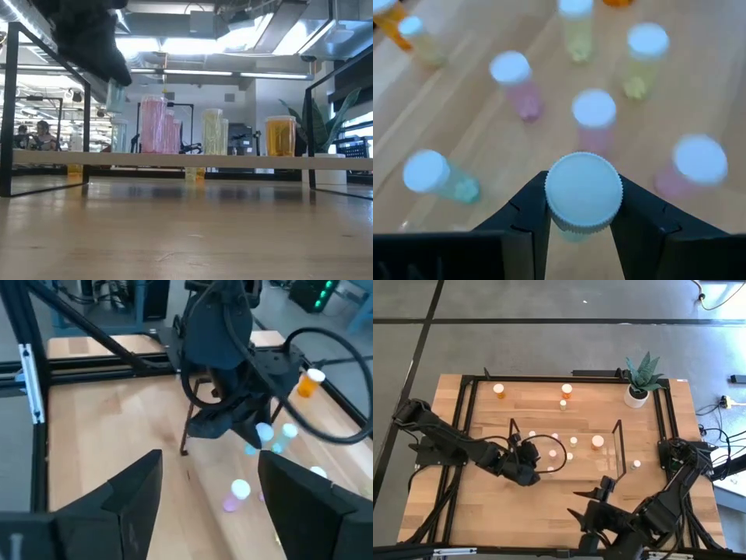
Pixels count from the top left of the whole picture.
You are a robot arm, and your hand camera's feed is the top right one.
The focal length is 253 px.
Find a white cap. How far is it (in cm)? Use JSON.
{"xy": [583, 193], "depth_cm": 8.7}
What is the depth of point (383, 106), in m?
0.318
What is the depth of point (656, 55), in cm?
16.7
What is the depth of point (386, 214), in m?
0.260
